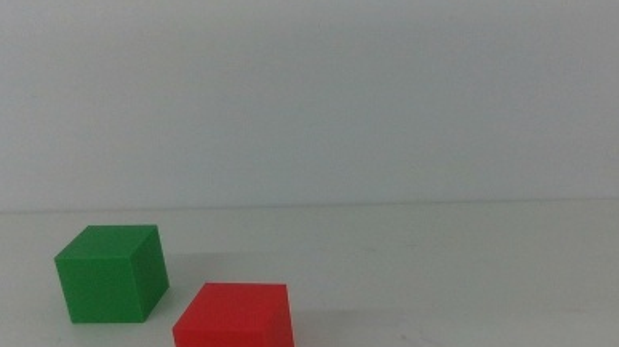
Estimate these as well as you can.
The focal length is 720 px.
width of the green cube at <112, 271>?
around 0.071 m
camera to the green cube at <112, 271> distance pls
around 0.475 m
